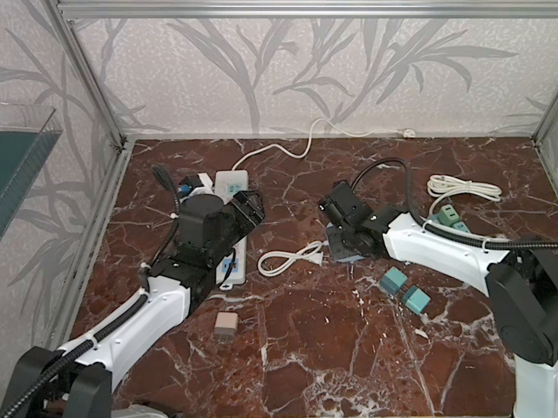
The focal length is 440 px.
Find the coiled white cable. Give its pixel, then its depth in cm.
(437, 186), 111.2 cm
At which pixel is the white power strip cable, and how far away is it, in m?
(407, 133), 1.258 m
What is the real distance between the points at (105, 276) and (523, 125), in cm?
116.2
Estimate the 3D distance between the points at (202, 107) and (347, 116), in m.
0.402
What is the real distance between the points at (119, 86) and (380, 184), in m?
0.725
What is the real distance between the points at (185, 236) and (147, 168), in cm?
59.1
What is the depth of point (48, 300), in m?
0.972
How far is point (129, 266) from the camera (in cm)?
99.5
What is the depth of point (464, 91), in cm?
118.4
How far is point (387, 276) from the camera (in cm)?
94.9
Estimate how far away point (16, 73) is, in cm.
87.6
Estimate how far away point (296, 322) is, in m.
0.912
